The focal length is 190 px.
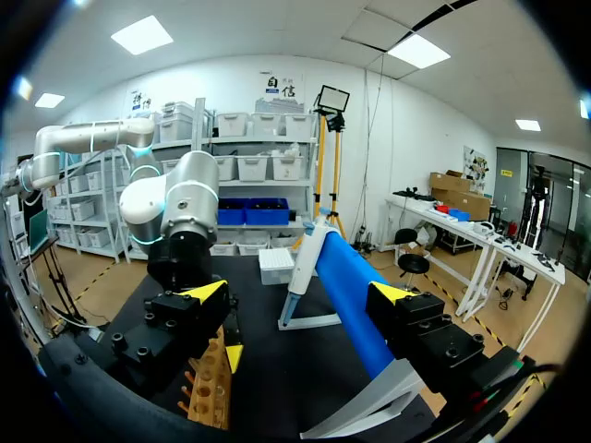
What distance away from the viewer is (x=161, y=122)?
1449 mm

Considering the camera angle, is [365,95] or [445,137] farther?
[445,137]

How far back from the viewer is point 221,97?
76.38 inches

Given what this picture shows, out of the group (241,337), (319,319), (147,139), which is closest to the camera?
(241,337)

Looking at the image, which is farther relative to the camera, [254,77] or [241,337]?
[254,77]

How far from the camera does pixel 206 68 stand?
1.78 m

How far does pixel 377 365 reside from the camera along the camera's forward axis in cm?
11.2

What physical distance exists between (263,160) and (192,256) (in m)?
1.57

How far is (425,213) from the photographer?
5.431ft

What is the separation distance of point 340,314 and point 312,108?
245.1cm

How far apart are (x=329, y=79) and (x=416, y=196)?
72.77 inches

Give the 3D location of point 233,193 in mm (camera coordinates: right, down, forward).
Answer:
(-821, -276, 2310)

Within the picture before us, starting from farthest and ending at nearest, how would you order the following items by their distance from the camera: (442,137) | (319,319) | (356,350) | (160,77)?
(442,137)
(160,77)
(319,319)
(356,350)

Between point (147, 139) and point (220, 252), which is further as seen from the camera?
point (220, 252)

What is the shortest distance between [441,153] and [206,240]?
3772 millimetres

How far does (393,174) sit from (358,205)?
73.6cm

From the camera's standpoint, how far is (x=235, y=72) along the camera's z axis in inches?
73.78

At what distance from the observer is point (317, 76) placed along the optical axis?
2.06 metres

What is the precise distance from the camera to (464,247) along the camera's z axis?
7.846 ft

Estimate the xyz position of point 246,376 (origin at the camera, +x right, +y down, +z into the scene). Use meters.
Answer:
(-0.101, 0.302, 0.264)

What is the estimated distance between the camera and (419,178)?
2.69 meters

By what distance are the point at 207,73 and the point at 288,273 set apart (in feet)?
8.59

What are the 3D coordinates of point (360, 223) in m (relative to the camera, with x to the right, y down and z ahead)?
(0.865, 0.116, 2.674)
